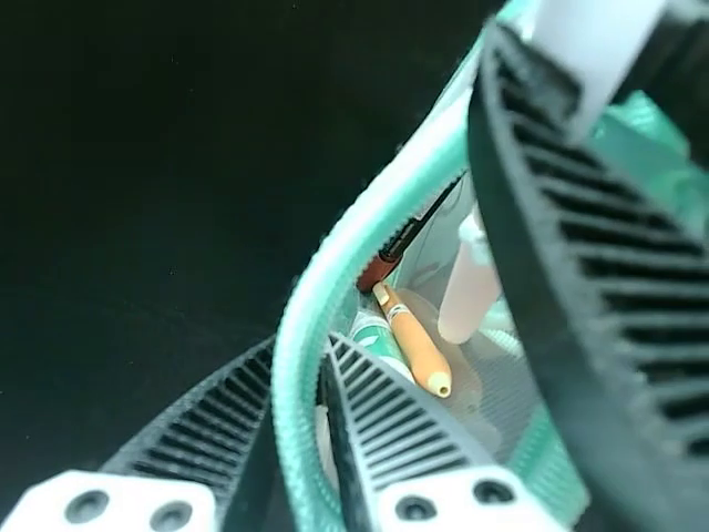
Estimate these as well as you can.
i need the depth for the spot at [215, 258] Somewhere near 228 mm.
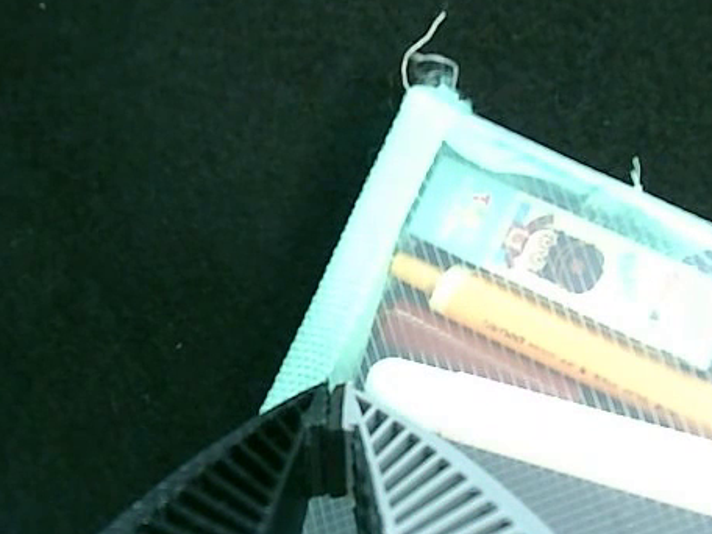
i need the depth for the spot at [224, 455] Somewhere near 107 mm.
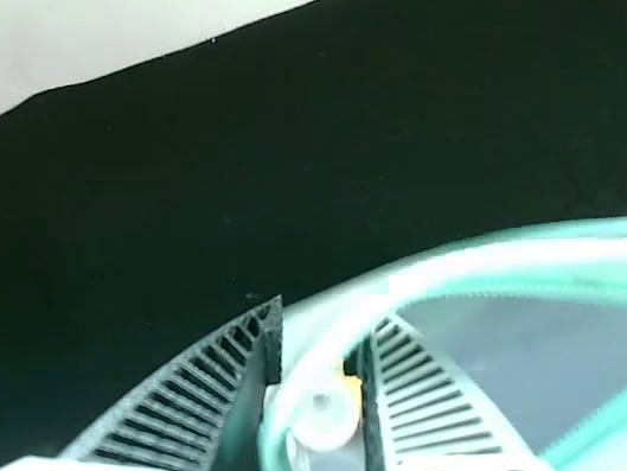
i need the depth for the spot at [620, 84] Somewhere near 343 mm.
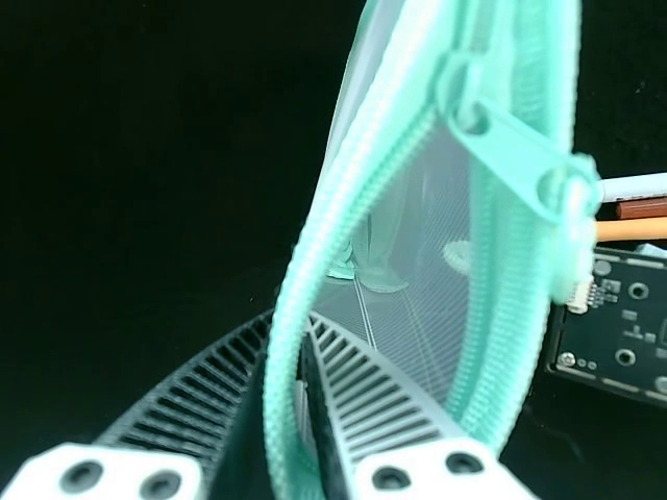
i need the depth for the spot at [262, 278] Somewhere near 277 mm.
